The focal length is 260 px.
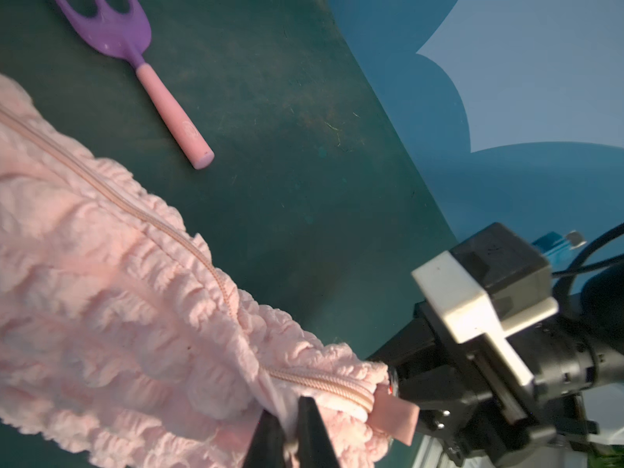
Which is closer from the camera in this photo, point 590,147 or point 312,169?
point 312,169

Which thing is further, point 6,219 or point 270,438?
point 6,219

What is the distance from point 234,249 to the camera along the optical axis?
0.897ft

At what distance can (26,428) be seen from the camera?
115 millimetres

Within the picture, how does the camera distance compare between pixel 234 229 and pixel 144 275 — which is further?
pixel 234 229

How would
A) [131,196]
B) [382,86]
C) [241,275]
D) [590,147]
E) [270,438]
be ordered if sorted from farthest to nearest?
[382,86]
[590,147]
[241,275]
[131,196]
[270,438]

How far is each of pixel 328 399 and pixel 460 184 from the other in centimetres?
57.7

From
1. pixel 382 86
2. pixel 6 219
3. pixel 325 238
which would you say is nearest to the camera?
pixel 6 219

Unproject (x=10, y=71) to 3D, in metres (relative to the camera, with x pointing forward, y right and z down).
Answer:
(0.201, -0.242, -0.122)

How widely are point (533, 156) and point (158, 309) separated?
2.025 feet

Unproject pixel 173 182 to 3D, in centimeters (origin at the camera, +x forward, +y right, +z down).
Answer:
(25.4, -13.9, -4.7)

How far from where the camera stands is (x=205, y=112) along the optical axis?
0.983 ft

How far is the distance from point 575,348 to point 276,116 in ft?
1.187

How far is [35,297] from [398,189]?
49.4cm

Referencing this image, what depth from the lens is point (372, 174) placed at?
464mm

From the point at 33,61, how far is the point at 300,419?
1.078 ft

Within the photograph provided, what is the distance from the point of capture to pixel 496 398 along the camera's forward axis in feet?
0.510

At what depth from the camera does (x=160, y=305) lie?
12.1cm

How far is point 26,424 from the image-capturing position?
115 mm

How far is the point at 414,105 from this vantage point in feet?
1.860

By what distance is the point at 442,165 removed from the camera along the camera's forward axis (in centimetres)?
58.5

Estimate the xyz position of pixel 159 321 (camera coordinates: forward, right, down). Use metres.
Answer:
(0.120, -0.075, 0.040)

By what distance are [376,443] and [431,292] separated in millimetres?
85
